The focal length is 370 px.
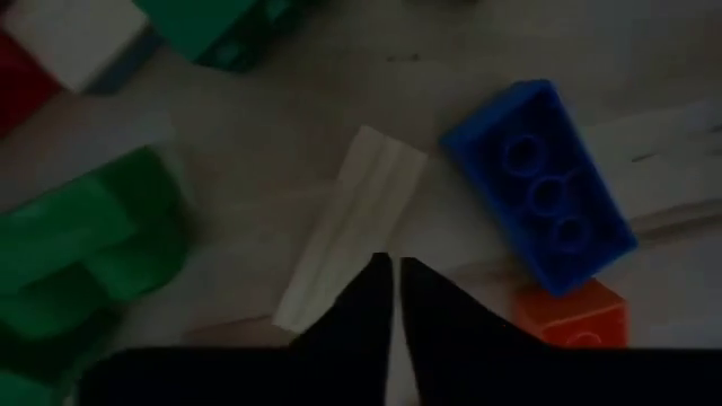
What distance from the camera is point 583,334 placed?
0.130 metres

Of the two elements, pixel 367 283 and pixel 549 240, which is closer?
pixel 367 283

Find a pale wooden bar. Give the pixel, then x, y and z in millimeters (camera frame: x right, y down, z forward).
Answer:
[352, 226], at (-4, 8, 138)

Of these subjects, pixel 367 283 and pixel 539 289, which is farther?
pixel 539 289

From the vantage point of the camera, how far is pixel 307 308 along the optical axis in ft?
0.482

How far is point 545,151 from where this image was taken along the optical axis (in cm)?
11.5

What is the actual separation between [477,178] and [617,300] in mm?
70

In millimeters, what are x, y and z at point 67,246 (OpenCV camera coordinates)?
(-85, 12, 103)

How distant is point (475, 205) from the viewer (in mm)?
138

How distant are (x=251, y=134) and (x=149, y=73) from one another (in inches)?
1.46

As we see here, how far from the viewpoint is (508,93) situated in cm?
12.1

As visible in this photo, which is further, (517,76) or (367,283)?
(517,76)

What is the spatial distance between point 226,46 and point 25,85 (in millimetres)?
65

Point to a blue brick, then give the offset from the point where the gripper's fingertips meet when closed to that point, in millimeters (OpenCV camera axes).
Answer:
(542,197), offset (49, -21, 13)

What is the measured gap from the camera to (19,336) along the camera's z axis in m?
0.111

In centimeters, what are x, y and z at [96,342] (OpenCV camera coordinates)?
(-9.3, 4.7, 12.6)

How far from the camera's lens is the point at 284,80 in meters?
0.123

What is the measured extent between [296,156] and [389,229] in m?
0.044

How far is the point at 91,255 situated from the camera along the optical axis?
0.343 feet
